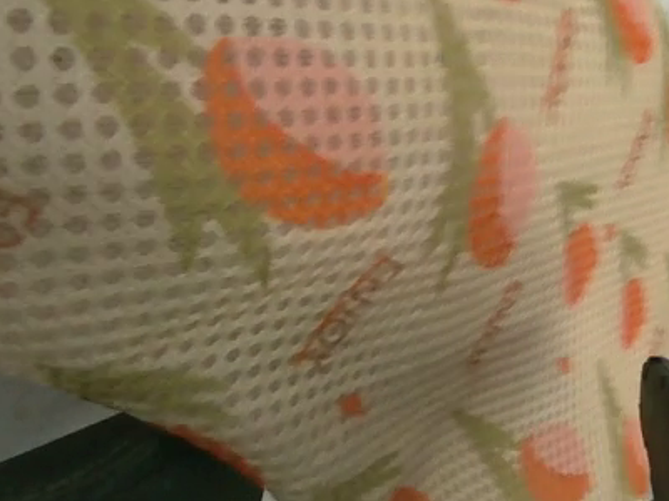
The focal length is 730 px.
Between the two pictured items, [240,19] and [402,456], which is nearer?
[240,19]

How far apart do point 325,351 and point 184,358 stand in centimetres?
2.4

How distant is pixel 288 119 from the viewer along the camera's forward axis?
95 millimetres

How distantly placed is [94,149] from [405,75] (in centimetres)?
4.7

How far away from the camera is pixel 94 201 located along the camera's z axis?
83 mm

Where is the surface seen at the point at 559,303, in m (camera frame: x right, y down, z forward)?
(0.053, 0.012, 0.164)

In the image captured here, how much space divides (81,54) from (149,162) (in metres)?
0.013

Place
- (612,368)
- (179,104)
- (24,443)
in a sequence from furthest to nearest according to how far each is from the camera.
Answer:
1. (612,368)
2. (24,443)
3. (179,104)

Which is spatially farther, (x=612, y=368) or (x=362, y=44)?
(x=612, y=368)

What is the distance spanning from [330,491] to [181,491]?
0.028 metres

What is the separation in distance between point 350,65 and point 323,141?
11 millimetres

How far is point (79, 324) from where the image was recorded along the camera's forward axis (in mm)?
87

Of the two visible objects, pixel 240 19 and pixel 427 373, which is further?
pixel 427 373

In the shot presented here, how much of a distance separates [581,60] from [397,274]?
0.071m

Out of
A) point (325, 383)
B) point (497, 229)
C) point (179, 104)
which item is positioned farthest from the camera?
point (497, 229)

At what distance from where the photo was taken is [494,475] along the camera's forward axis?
6.23 inches

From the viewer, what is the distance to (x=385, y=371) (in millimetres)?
126

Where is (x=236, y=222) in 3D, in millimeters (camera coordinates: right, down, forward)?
(-11, -3, 93)

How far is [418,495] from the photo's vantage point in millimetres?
143

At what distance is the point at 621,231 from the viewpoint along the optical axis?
181 mm

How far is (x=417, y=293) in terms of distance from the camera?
12.2 cm

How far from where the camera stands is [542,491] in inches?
6.72

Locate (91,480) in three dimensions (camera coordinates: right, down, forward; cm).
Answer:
(-2.7, 2.6, 8.8)
